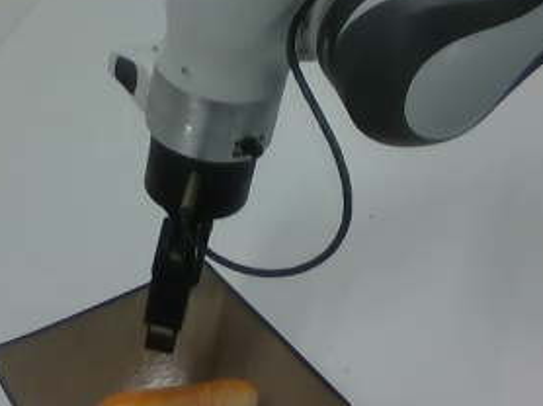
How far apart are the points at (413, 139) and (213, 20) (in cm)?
13.6
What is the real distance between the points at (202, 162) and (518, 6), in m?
0.235
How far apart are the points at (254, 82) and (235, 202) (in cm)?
10.2
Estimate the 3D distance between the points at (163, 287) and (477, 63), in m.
0.259
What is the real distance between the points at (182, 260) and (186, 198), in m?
0.042
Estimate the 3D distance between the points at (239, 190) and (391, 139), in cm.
13.2
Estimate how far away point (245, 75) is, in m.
0.734
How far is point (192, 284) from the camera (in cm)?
83.3
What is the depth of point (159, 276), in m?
0.798
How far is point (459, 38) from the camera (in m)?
0.659
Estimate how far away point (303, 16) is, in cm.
74.6
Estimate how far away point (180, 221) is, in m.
0.809
